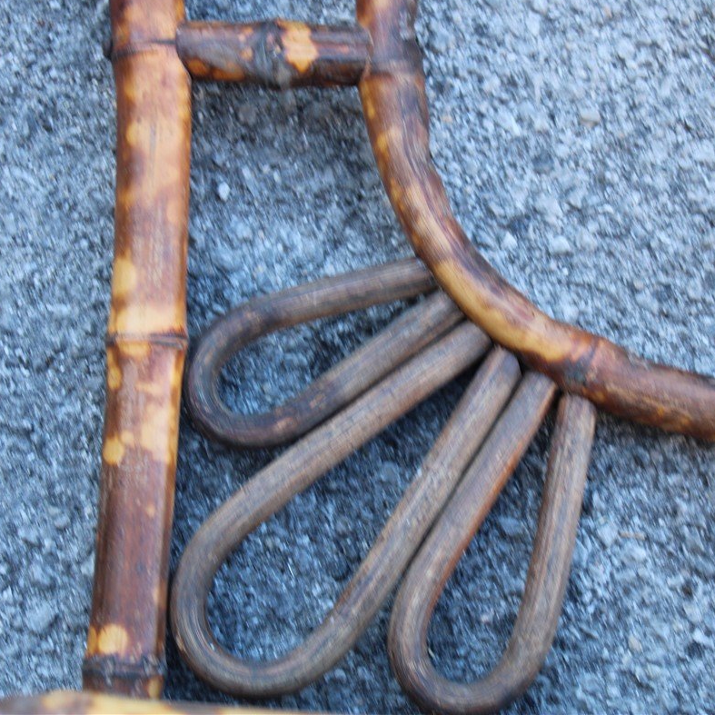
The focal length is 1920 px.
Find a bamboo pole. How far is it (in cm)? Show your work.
Location: (274, 54)
Edge pixels: (178, 49), (368, 55)
Span in the image = sqrt((368 - 178)^2 + (55 - 49)^2) = 190 px
True span ≈ 5.8 cm
Distance from the camera = focal length * true span / span in the image = 1920 * 5.8 / 190 = 58.6 cm
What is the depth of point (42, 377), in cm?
60.6
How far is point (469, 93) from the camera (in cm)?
62.3
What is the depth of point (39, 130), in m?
0.618
